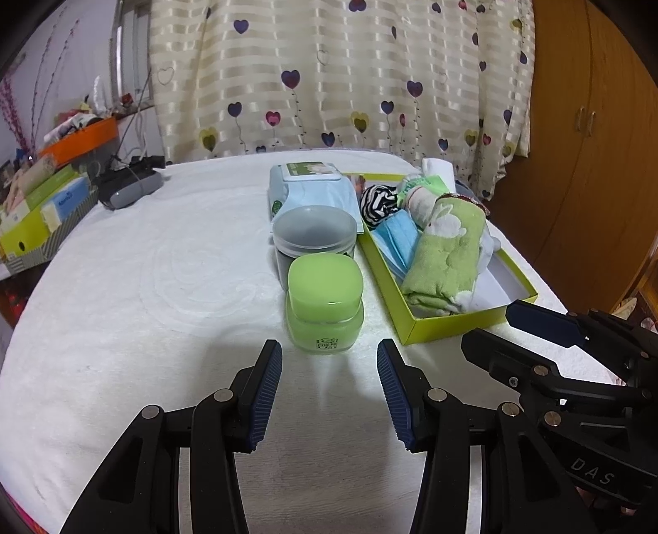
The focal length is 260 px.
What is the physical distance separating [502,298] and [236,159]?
0.566 metres

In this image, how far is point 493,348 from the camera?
9.7 centimetres

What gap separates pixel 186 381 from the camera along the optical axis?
0.153m

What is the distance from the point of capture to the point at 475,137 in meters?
0.814

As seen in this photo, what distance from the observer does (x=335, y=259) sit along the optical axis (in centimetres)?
17.1

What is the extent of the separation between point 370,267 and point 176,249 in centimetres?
22.9

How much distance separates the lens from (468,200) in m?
0.207

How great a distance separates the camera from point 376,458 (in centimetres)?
12.2

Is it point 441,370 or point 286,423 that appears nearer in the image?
point 286,423

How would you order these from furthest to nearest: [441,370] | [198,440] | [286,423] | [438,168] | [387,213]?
[438,168], [387,213], [441,370], [286,423], [198,440]

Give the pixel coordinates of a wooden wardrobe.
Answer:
(585, 135)

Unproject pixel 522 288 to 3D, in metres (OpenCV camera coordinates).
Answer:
(0.200, 0.020, 0.209)

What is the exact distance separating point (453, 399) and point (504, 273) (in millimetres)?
230

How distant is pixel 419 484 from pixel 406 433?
0.093 meters

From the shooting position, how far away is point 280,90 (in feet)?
2.051

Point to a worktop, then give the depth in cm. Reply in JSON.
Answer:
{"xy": [141, 288], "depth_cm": 22.0}

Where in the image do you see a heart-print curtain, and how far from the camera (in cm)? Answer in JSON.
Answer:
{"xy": [337, 76], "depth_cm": 60.7}

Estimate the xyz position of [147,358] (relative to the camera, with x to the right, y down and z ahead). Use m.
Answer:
(-0.149, 0.073, 0.162)

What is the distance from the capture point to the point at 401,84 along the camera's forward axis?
0.677 m

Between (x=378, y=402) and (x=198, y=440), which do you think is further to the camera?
(x=378, y=402)
